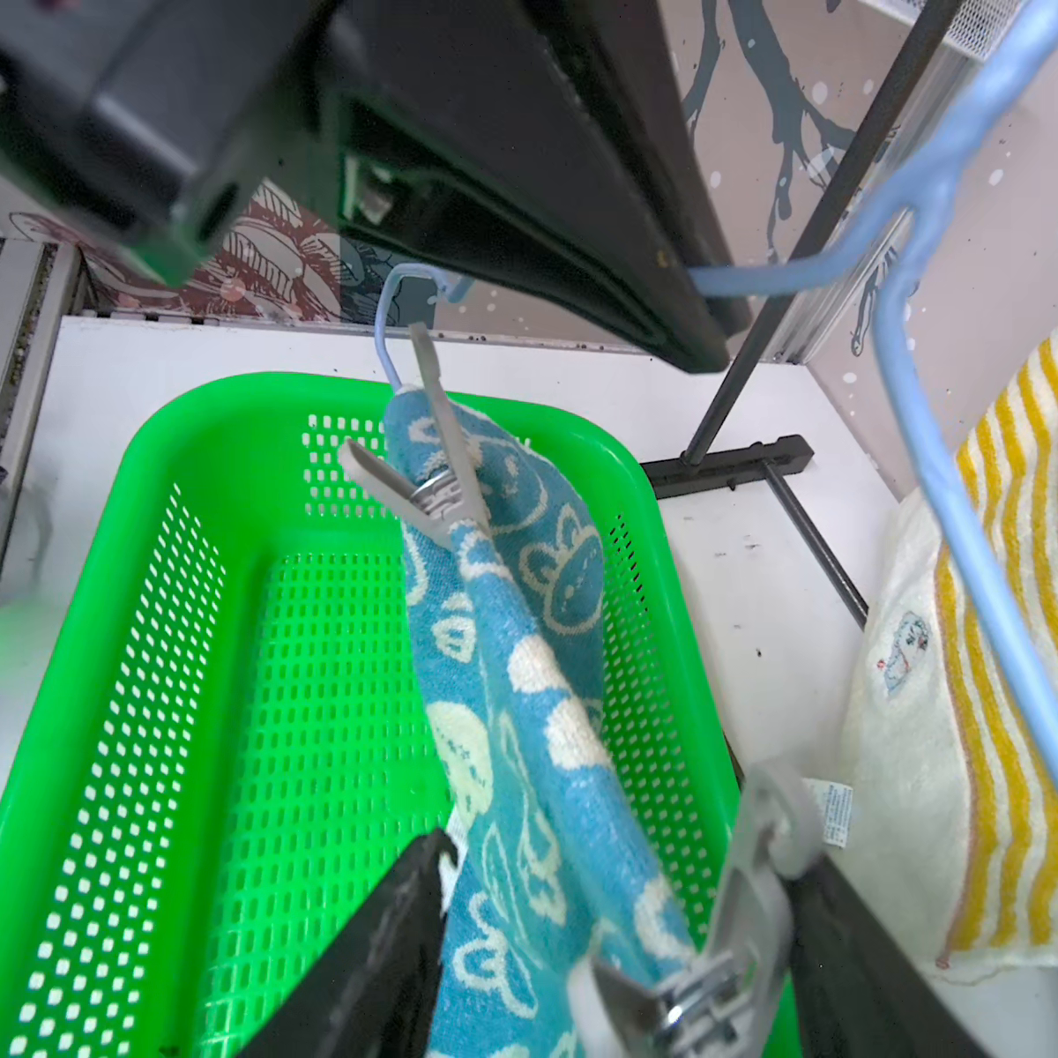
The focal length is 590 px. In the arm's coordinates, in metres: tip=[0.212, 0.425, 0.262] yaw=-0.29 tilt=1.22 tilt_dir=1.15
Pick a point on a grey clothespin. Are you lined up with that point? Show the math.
Grey clothespin: at (708, 1016)
Going straight down, the gripper lands at: (436, 1010)
Gap right in the image ≈ 0.014 m
Gap up in the image ≈ -0.018 m
Image right, in the arm's axes = (cos(yaw), sin(yaw)) = (cos(-0.29), sin(-0.29)) = (0.958, -0.286)
Image up, in the arm's axes = (-sin(yaw), cos(yaw)) = (0.286, 0.958)
Move = gap right × image right + gap up × image up = 0.014 × (0.958, -0.286) + (-0.018) × (0.286, 0.958) = (0.008, -0.021) m
Goal = tip + move = (0.212, 0.425) + (0.008, -0.021) = (0.220, 0.404) m
Length of the move = √(0.008² + (-0.021)²) = 0.022 m
Lined up (within 0.02 m)? 0.022 ≥ 0.02, so no
